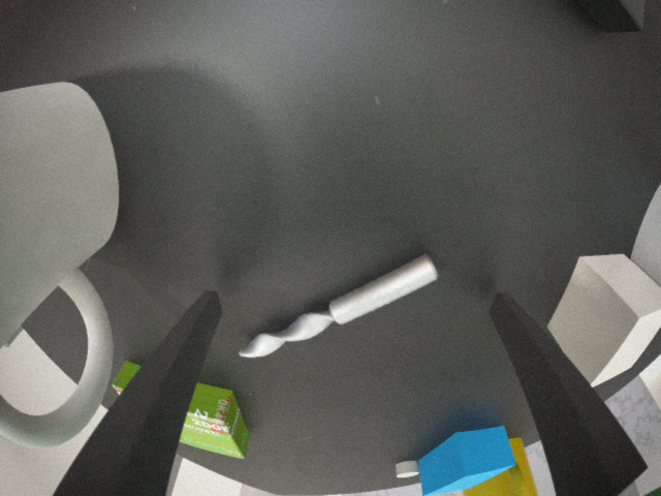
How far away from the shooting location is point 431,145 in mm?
64

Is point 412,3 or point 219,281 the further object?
point 219,281

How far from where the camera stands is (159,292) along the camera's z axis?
92 mm

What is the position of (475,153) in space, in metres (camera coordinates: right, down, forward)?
(0.039, -0.026, 0.064)

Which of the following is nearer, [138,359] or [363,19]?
[363,19]

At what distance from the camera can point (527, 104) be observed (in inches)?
2.16

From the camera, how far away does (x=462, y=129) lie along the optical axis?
6.1 centimetres

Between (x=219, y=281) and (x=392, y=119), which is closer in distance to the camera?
(x=392, y=119)

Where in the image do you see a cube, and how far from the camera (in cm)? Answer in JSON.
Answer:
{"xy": [606, 316], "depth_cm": 6.0}

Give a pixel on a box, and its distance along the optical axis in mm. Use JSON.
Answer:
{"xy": [206, 416], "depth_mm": 106}

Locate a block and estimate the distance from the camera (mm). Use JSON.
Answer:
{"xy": [466, 461], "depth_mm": 130}

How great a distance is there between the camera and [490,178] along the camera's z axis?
67 mm

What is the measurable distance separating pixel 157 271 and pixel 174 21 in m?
0.08

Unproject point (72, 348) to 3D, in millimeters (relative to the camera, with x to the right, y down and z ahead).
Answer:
(-195, 76, 131)

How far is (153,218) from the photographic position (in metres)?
0.08

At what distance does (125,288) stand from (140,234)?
0.03 meters

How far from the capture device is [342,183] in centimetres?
7.0

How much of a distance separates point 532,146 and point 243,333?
0.12 meters

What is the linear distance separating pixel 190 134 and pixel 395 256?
6.9 centimetres

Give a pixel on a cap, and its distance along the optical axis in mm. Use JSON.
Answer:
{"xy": [407, 468], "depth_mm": 176}

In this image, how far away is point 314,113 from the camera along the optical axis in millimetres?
61
